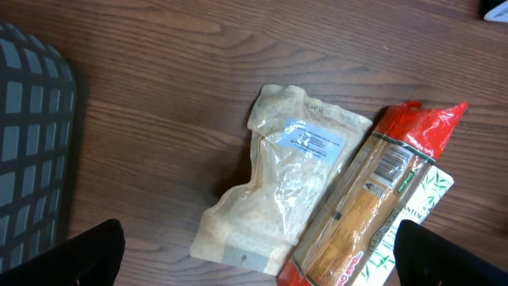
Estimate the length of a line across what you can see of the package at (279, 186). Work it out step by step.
Actual size ≈ 21.8 cm
Opposite edges: (242, 266), (319, 101)
Size in pixels = sqrt((319 - 242)^2 + (266 - 101)^2) = 182 px
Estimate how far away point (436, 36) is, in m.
0.31
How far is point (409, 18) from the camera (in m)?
0.31
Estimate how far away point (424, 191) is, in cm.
31.1
